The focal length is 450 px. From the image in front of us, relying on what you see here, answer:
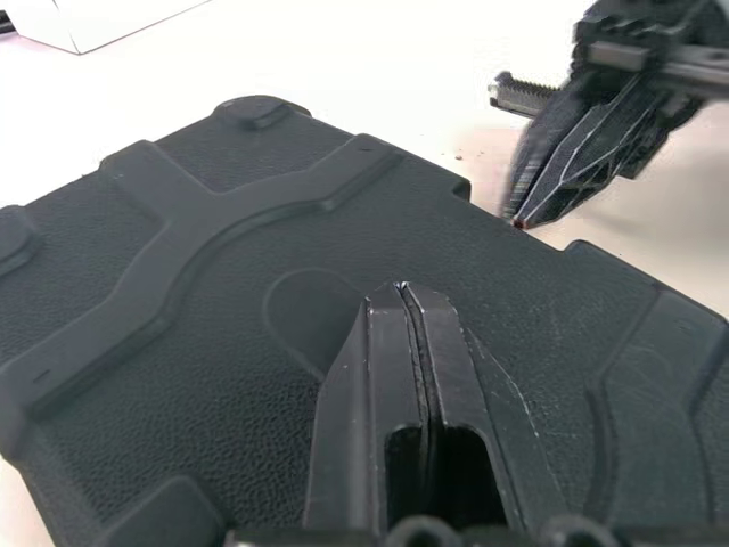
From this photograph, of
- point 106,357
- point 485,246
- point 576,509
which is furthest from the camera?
point 485,246

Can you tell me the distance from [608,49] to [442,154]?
0.093 meters

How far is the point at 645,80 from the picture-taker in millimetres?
157

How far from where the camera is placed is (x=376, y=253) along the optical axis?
12.9 cm

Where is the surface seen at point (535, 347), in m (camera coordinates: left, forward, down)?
(-0.041, 0.108, 0.017)

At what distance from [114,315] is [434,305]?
82mm

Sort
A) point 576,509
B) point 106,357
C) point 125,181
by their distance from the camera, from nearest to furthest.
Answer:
point 576,509 → point 106,357 → point 125,181

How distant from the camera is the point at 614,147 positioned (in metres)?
0.151

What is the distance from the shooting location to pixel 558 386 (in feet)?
0.330

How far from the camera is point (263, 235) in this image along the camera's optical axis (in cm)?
13.4

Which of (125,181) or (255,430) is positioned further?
(125,181)

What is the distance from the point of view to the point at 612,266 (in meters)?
0.127

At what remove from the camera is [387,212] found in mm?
142

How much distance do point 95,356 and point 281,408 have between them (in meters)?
0.047

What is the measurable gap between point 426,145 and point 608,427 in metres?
0.181

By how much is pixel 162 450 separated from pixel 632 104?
0.178 metres

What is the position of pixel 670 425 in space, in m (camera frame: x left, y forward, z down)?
(-0.065, 0.095, 0.032)

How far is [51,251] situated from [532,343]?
137 millimetres

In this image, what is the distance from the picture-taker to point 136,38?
0.346 metres

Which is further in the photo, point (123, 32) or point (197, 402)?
point (123, 32)

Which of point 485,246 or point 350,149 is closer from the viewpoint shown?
point 485,246

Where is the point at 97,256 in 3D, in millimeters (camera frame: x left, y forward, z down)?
(77, 130, -5)

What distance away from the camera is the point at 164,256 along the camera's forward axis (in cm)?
12.8
